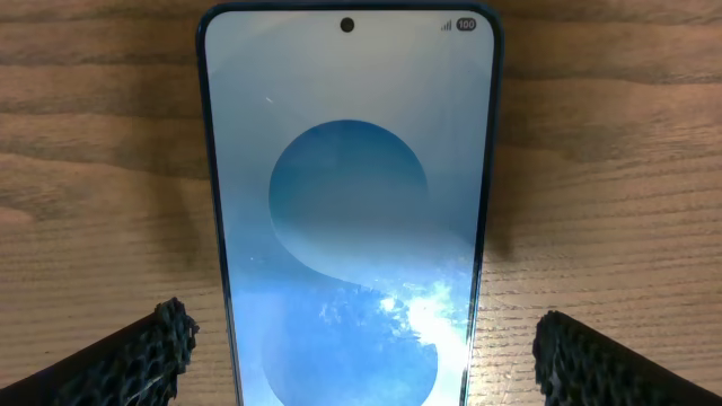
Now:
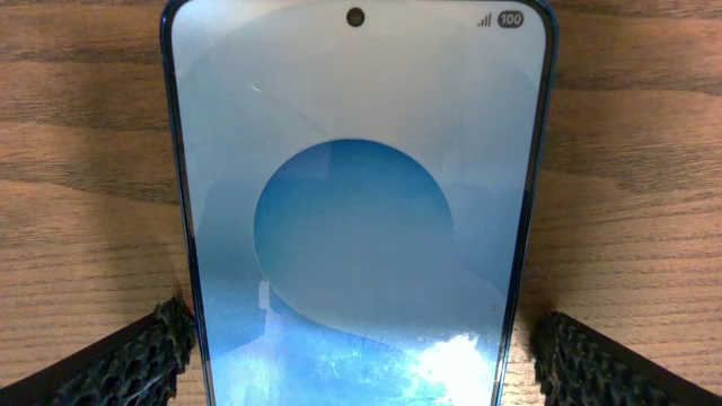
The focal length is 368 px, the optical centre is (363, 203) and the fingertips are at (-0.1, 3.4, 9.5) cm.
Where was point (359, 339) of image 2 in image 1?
[356, 287]
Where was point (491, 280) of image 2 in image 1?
[459, 233]
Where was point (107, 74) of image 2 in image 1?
[152, 73]
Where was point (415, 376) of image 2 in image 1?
[403, 318]
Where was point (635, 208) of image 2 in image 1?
[578, 175]
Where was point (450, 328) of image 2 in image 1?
[429, 276]
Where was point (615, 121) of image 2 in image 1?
[557, 104]
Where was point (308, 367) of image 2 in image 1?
[313, 311]
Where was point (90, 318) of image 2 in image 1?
[131, 278]
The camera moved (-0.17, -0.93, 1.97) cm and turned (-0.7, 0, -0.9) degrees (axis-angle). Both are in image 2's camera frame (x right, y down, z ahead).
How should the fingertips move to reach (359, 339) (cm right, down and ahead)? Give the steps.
Same point in image 1: (356, 287)
Lens distortion: small
Without the rotation = (356, 287) rotated by (0.7, 0, 0.9) degrees = (355, 282)
Parallax in y = 282 − 339 = -57 px
Pixels from centre = 282 − 203 = 79 px
Depth = (focal length × move down − pixels from centre × move ahead) ÷ parallax = (368 × (-0.93) − 79 × 1.97) ÷ (-57) = (-342.24 − 155.63) ÷ (-57) = -497.87 ÷ (-57) = 8.7 cm
Right of the camera = (x − centre x) × depth ÷ focal length = (359 − 363) × 8.7 ÷ 368 = -0.1 cm
Down from the camera = (y − centre y) × depth ÷ focal length = (339 − 203) × 8.7 ÷ 368 = 3.2 cm
Offset = (right, down, depth) − fingertips = (-0.1, 3.2, 8.7) − (-0.1, 3.4, 9.5) = (0.0, -0.2, -0.8) cm
Between the fingers? yes
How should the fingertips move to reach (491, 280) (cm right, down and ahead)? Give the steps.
Same point in image 1: (459, 233)
Lens distortion: small
Without the rotation = (459, 233) rotated by (0.7, 0, 0.9) degrees = (458, 230)
Parallax in y = 230 − 280 = -50 px
Pixels from centre = 230 − 203 = 27 px
Depth = (focal length × move down − pixels from centre × move ahead) ÷ parallax = (368 × (-0.93) − 27 × 1.97) ÷ (-50) = (-342.24 − 53.19) ÷ (-50) = -395.43 ÷ (-50) = 7.9 cm
Right of the camera = (x − centre x) × depth ÷ focal length = (491 − 363) × 7.9 ÷ 368 = 2.7 cm
Down from the camera = (y − centre y) × depth ÷ focal length = (280 − 203) × 7.9 ÷ 368 = 1.7 cm
Offset = (right, down, depth) − fingertips = (2.7, 1.7, 7.9) − (-0.1, 3.4, 9.5) = (2.8, -1.7, -1.6) cm
Between the fingers? no
